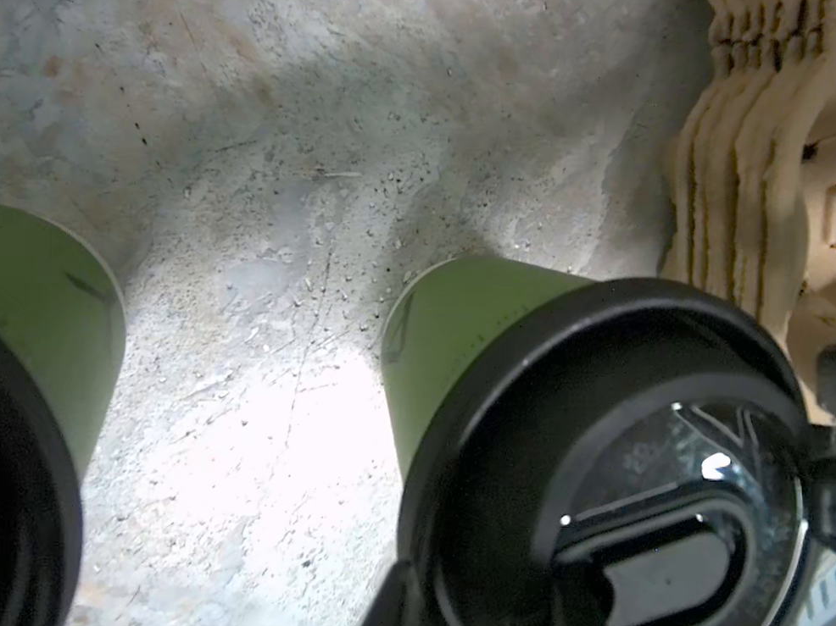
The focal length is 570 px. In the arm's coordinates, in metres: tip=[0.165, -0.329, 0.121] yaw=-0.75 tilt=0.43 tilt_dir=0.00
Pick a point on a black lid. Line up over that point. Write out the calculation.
Black lid: pixel (605, 472)
Where the gripper would land: (468, 594)
Offset right in the image: about 0.018 m
Offset up in the image: about 0.021 m
Image right, in the arm's axes = (cos(yaw), sin(yaw)) = (cos(-0.75), sin(-0.75)) = (0.732, -0.682)
Image up, in the arm's axes = (-sin(yaw), cos(yaw)) = (0.682, 0.732)
Move = offset right * image right + offset up * image up = 0.018 * (0.732, -0.682) + 0.021 * (0.682, 0.732) = (0.027, 0.003) m
Goal = tip + move = (0.165, -0.329) + (0.027, 0.003) = (0.192, -0.326) m
Length of the move = sqrt(0.027^2 + 0.003^2) = 0.027 m
Lined up before moving (within 0.02 m)? 0.027 >= 0.02, so no
